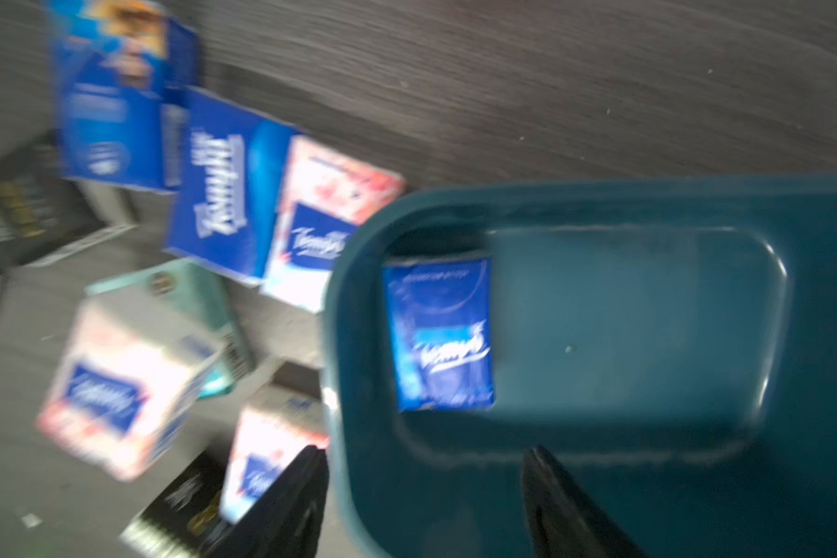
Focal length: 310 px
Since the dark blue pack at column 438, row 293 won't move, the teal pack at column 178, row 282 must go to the right in the image to meet it.
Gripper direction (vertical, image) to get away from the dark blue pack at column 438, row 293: down.
